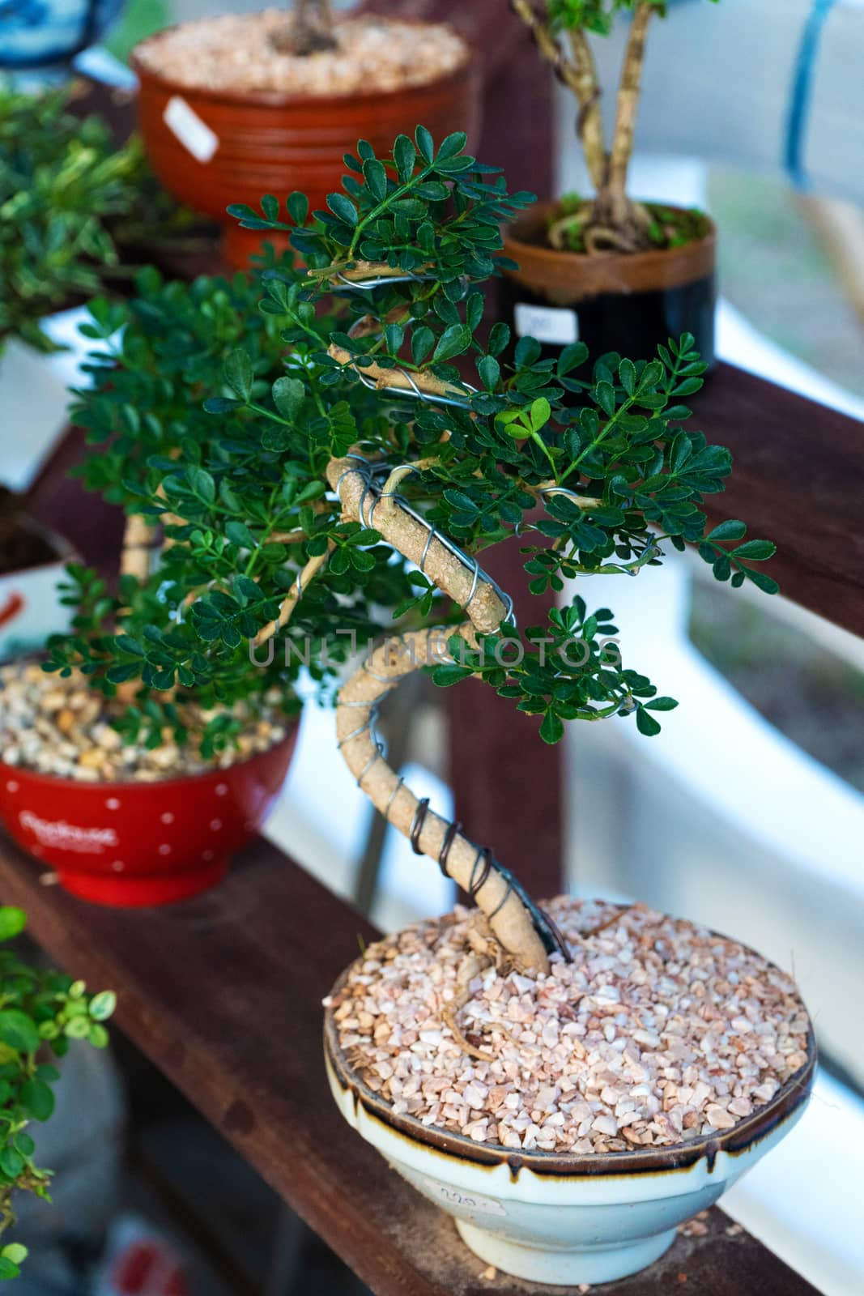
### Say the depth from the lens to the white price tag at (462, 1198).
Approximately 72.8 cm

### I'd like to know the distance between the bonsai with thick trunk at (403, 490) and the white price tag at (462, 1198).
Approximately 24.8 cm

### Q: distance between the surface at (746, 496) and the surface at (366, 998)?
Approximately 24.4 cm

